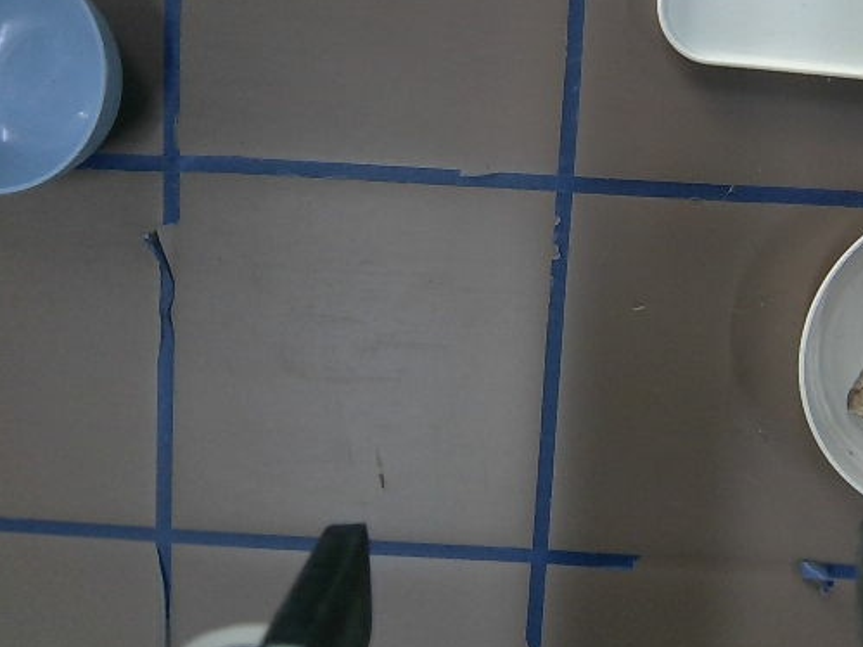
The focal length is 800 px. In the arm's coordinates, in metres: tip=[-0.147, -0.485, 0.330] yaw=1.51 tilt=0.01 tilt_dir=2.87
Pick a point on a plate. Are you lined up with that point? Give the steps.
Plate: pixel (853, 303)
Where the gripper would land: (564, 294)
Gap right in the image ≈ 0.178 m
Gap up in the image ≈ -0.007 m
Image right, in the arm's axes = (cos(yaw), sin(yaw)) = (cos(1.51), sin(1.51)) = (0.061, 0.998)
Image up, in the arm's axes = (-sin(yaw), cos(yaw)) = (-0.998, 0.061)
Move = gap right * image right + gap up * image up = 0.178 * (0.061, 0.998) + (-0.007) * (-0.998, 0.061) = (0.018, 0.177) m
Target = tip + move = (-0.147, -0.485) + (0.018, 0.177) = (-0.129, -0.308) m
Distance to move = sqrt(0.018^2 + 0.177^2) = 0.178 m
Lined up (within 0.02 m)? 0.178 >= 0.02, so no
